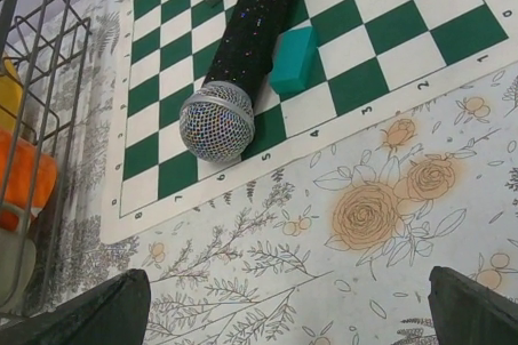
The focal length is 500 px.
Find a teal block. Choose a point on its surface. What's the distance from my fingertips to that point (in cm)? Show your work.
Where the fingertips would meet: pixel (287, 281), depth ~ 14.9 cm
Teal block: pixel (295, 61), depth ~ 35.2 cm
Ahead = object depth - fingertip depth = 35.2 - 14.9 = 20.3 cm
Right of the fingertips ~ 0.4 cm
Down from the fingertips ~ -13.2 cm
Distance = sqrt(ahead**2 + right**2 + down**2) = sqrt(20.3**2 + 0.4**2 + (-13.2)**2) = 24.2 cm
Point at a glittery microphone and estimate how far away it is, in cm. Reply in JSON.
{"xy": [247, 55], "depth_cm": 35.0}
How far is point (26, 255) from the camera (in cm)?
36.0
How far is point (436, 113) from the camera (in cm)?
29.2
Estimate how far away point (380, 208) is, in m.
0.280
